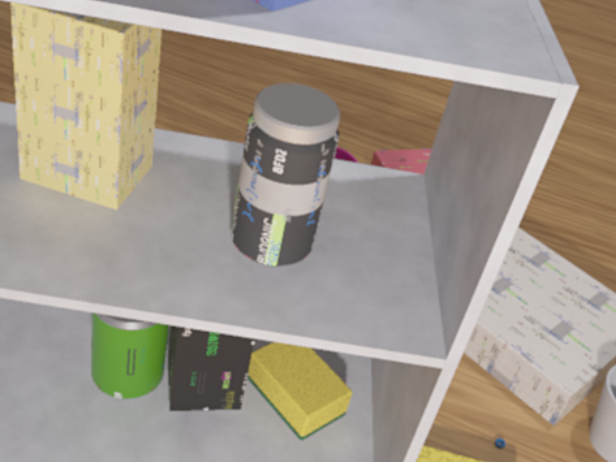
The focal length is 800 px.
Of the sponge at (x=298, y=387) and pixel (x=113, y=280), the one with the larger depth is the sponge at (x=298, y=387).
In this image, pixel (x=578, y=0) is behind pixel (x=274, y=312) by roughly 132 centimeters.
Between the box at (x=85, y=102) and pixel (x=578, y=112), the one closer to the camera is the box at (x=85, y=102).
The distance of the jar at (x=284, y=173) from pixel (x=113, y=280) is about 15 centimeters.
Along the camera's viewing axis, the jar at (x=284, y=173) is 58 centimeters out.
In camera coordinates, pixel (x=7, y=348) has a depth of 82 centimeters.
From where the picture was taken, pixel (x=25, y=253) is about 60 centimeters away.
